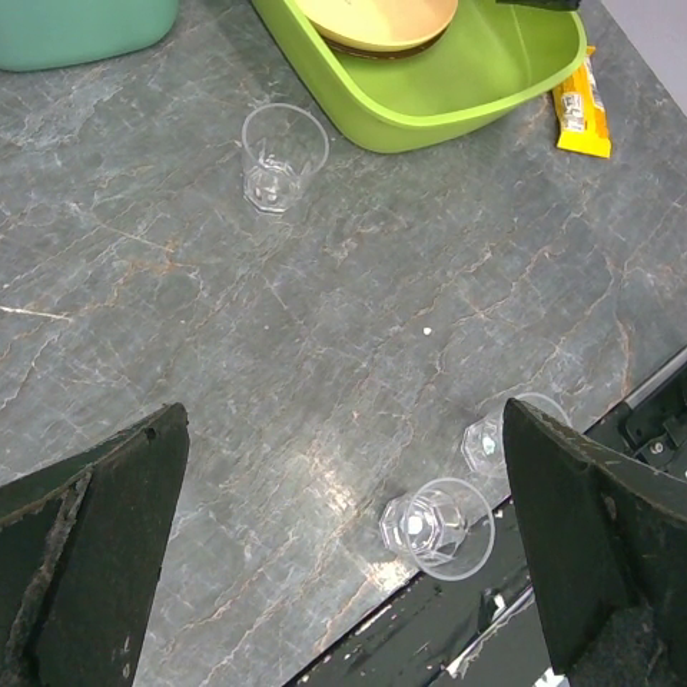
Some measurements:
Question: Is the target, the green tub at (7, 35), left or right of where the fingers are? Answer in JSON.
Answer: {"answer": "left"}

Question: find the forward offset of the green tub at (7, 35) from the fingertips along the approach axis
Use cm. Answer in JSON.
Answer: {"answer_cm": 34.5}

